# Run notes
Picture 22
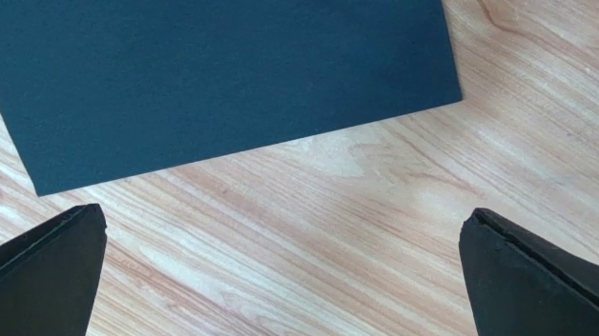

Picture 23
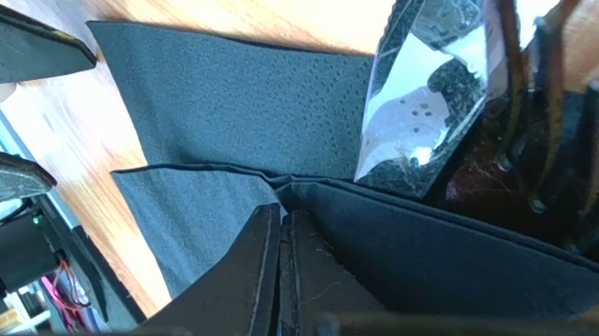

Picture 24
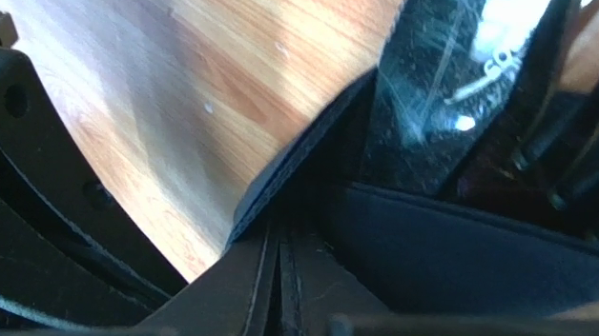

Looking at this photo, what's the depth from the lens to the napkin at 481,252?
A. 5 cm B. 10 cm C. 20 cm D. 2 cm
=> B
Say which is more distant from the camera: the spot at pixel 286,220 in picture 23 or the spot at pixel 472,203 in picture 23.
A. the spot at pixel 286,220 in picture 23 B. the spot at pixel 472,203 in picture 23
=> A
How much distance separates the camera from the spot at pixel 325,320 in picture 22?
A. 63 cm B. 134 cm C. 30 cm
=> C
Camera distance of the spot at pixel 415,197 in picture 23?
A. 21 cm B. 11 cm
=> B
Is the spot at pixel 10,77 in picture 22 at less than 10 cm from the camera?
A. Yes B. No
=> B
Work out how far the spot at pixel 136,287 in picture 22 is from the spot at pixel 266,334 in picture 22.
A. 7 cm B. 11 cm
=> A
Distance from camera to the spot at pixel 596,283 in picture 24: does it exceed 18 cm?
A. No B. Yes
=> A
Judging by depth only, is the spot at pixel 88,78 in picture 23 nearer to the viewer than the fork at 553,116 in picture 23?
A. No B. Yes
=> A
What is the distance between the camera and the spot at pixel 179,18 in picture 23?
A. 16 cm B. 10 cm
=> A
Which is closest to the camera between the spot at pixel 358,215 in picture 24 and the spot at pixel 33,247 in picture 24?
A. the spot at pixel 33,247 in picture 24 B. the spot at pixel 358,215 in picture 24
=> B
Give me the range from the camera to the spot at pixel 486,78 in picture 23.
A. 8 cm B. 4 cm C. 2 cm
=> A
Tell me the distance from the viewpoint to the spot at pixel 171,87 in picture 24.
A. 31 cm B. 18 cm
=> B
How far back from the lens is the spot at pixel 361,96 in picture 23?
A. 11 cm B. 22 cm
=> A
